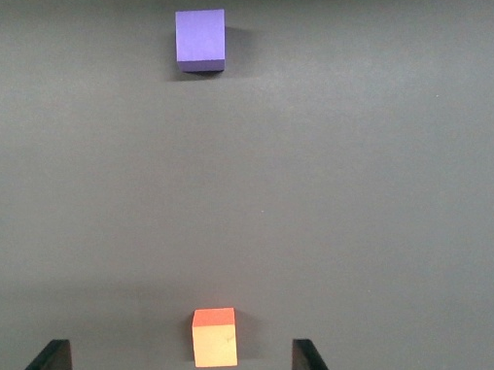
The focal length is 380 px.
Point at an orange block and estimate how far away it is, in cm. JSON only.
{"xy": [212, 324], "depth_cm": 53.5}
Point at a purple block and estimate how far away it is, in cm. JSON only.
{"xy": [199, 29], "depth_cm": 47.0}
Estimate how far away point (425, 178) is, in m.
0.54
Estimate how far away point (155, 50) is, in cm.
53.1
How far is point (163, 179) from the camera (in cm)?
55.8
